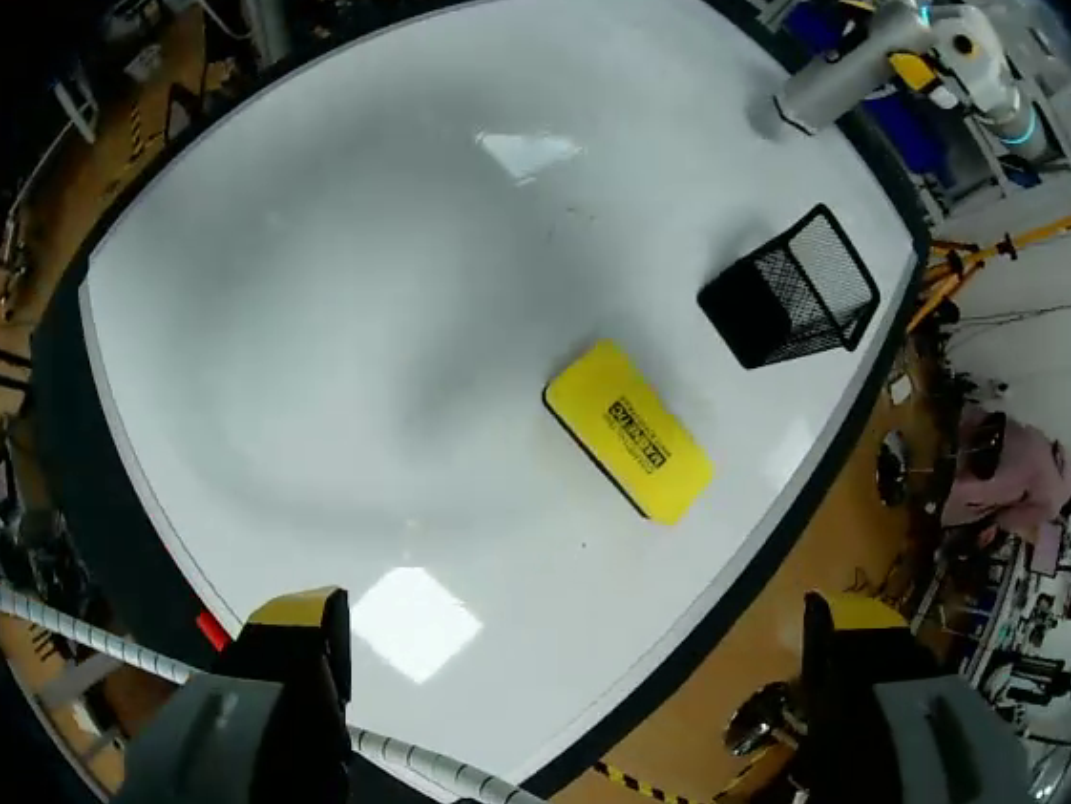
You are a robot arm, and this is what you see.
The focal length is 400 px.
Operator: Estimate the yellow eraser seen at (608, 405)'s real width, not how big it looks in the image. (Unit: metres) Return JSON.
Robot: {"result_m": 0.051}
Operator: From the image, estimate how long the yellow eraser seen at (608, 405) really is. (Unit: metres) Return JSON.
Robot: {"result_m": 0.110}
